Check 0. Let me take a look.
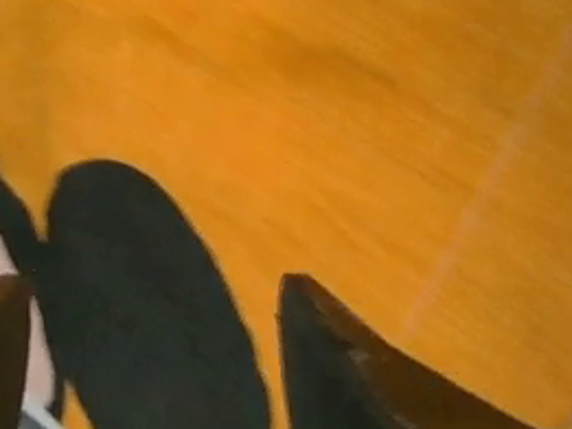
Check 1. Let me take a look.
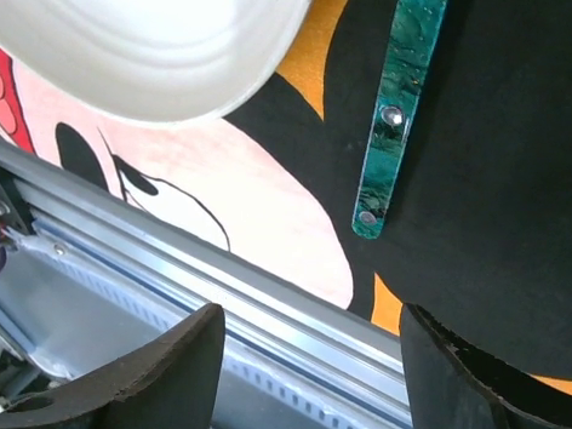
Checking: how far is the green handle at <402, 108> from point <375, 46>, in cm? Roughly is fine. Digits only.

2

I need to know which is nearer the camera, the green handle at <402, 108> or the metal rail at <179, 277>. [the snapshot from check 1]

green handle

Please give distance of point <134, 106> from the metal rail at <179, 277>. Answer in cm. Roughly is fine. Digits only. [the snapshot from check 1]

16

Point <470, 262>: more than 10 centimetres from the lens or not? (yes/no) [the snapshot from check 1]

Yes.

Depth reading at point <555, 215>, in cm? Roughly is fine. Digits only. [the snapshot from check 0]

20

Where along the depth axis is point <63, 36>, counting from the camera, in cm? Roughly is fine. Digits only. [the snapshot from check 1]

20

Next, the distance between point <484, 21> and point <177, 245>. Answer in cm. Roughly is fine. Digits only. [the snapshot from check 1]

22

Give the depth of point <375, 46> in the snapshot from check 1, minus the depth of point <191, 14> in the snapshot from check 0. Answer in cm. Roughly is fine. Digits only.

-12

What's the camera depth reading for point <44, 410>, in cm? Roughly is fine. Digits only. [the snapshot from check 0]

43

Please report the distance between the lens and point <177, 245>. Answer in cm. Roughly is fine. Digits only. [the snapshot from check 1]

29

